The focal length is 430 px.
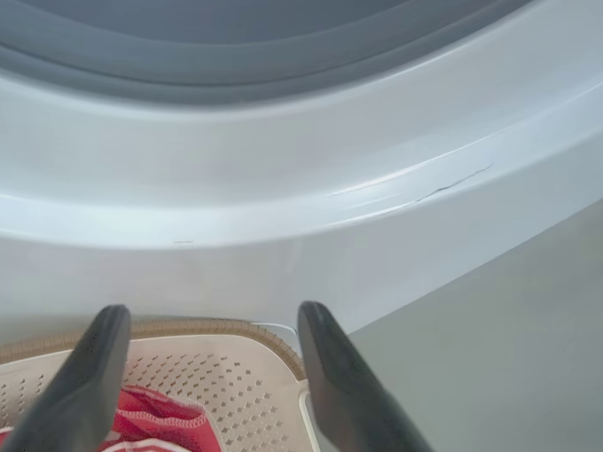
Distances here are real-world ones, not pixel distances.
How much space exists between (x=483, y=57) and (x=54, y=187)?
0.19 m

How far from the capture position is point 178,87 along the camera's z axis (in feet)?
0.57

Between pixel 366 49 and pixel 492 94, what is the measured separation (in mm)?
62

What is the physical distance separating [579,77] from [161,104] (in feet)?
0.62

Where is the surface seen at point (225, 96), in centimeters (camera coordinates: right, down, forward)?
(-3.1, -5.2, 18.0)

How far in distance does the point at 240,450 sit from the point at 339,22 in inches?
12.26

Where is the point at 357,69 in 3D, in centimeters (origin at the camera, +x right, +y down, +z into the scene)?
(2.2, -6.5, 19.9)

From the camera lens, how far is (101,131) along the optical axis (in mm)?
162

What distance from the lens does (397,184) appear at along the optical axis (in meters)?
0.22

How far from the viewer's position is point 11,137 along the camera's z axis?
15.4 cm

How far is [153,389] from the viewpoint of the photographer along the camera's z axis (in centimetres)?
31.0

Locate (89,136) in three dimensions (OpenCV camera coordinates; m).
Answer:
(-0.082, -0.036, 0.163)

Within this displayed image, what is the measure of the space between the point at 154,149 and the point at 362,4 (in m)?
0.11

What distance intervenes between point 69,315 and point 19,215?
0.281ft

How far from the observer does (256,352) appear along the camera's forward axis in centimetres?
31.4

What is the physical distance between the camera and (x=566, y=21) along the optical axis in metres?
0.20

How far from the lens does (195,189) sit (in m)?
0.20

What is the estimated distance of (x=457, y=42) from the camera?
0.20 metres
